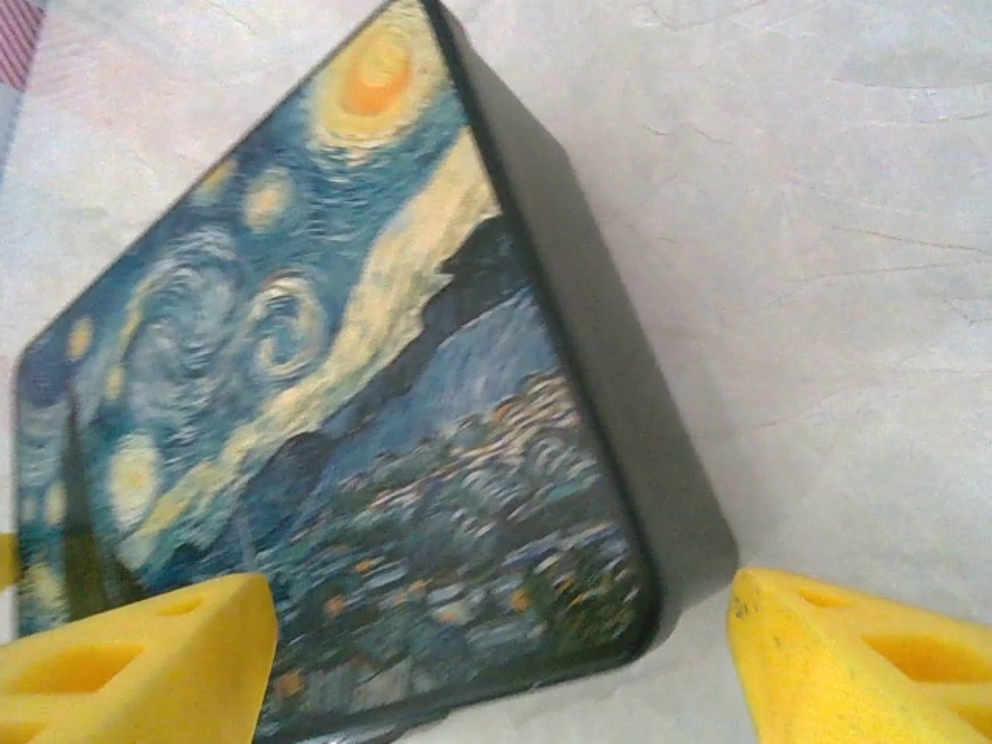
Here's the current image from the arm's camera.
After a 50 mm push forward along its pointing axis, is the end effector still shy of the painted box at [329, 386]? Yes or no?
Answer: Yes
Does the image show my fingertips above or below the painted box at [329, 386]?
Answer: Below
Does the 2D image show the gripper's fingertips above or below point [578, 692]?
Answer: Above
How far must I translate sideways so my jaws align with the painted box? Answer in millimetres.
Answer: 43 to the left
